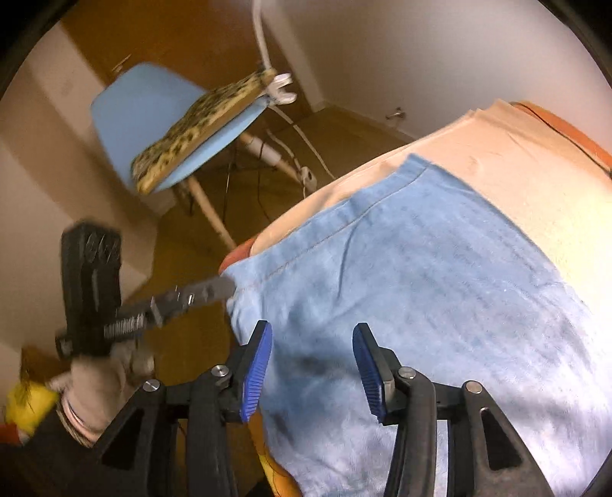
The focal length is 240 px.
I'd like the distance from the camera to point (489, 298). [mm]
121
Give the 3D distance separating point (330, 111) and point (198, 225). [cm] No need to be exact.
98
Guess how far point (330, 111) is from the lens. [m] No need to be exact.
1.18
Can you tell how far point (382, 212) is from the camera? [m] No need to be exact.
0.19
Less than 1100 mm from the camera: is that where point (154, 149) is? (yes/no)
yes
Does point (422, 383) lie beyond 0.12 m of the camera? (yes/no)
no
